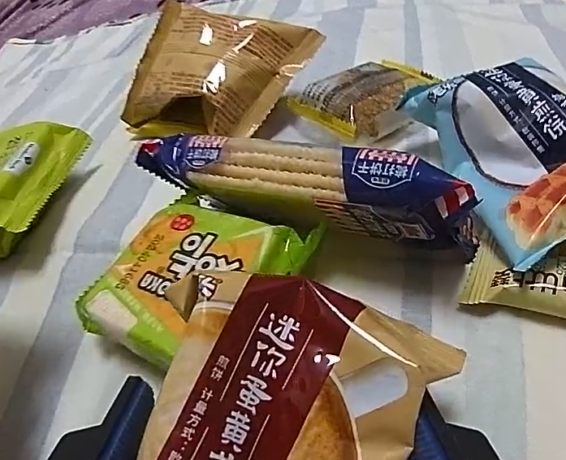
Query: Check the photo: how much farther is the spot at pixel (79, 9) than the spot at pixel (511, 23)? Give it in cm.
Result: 46.4 centimeters
